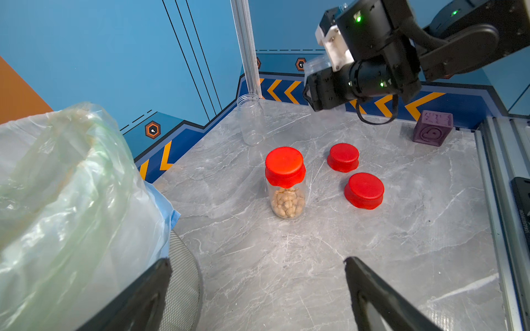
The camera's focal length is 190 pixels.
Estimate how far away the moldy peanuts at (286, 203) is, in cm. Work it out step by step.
True span ≈ 6.6 cm
Edge pixels: (271, 205), (305, 201)
Span in the image = sqrt((305 - 271)^2 + (205 - 201)^2) = 34 px
Distance from the camera = focal length * true span / span in the image = 190 * 6.6 / 34 = 36.9 cm
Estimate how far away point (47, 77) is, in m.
0.333
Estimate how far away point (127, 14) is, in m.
0.407
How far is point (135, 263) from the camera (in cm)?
16.6
